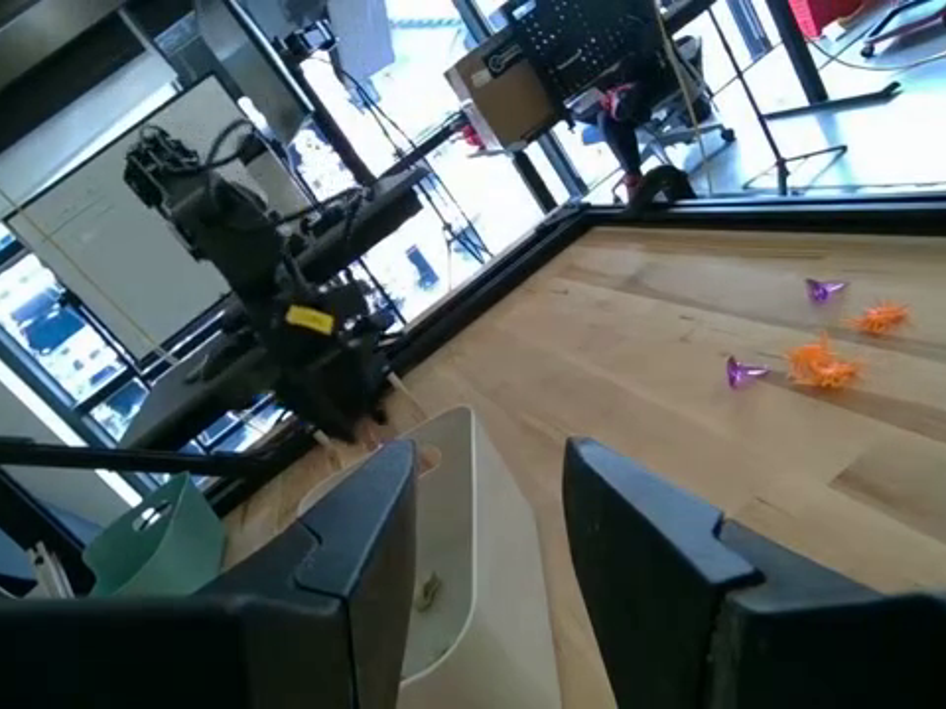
With respect to the gripper tips, the lateral displacement of the small orange plastic spider at (883, 318) is 9 inches to the right.
Moving straight along its axis, the tool tip reaches the level of the small orange plastic spider at (883, 318) after 9 inches.
